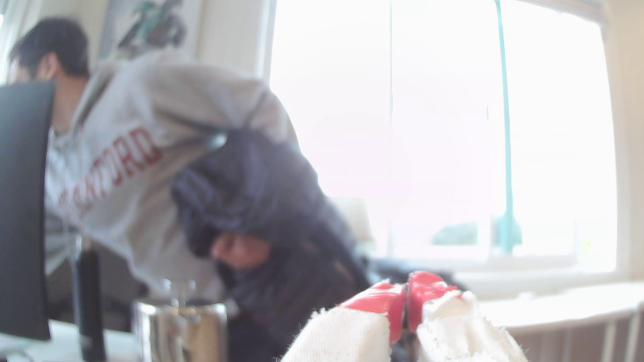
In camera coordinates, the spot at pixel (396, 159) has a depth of 1.94 meters.
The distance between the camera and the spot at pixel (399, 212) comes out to 1.91 meters.
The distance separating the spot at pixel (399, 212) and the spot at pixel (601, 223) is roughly 0.96 meters.
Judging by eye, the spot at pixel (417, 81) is 1.99 meters from the camera.
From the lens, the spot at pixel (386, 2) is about 2.02 meters away.
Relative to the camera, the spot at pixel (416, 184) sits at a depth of 1.93 meters.
